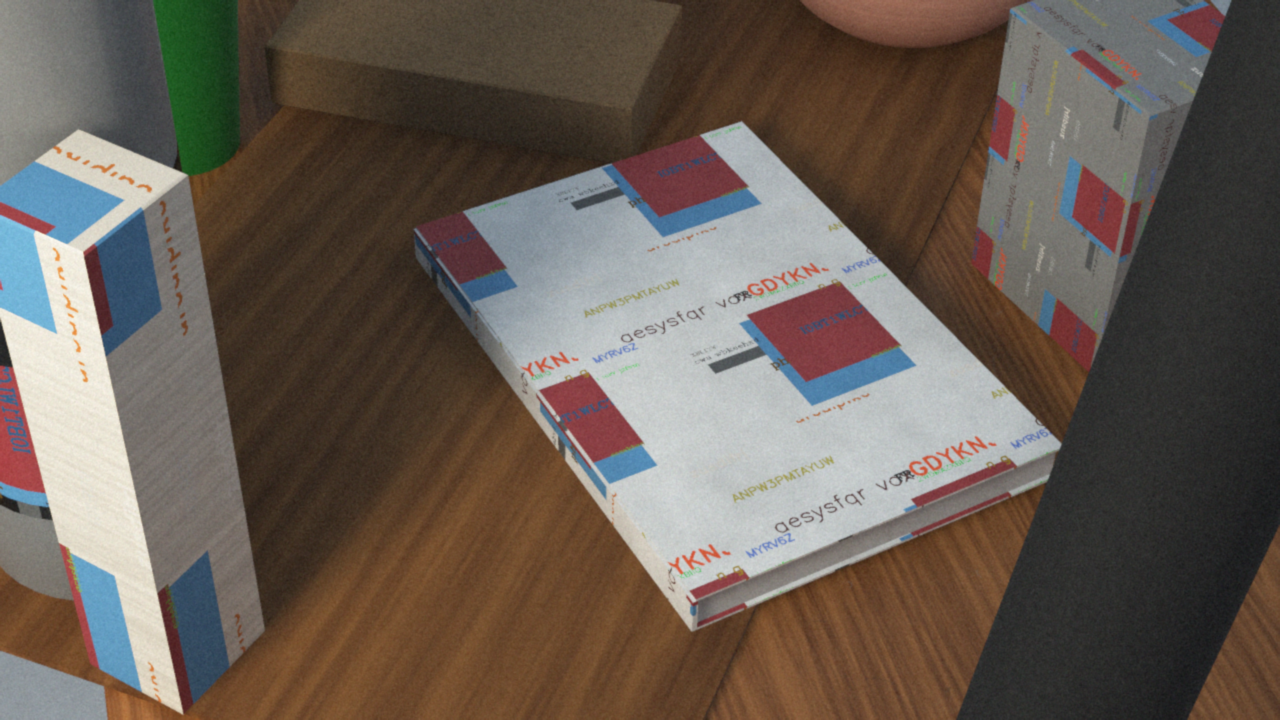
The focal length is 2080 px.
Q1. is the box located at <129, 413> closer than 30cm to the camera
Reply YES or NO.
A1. NO

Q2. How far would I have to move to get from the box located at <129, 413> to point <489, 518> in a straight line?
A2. 18.3cm

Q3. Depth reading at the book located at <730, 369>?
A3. 78.1cm

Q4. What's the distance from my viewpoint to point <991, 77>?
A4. 95.3cm

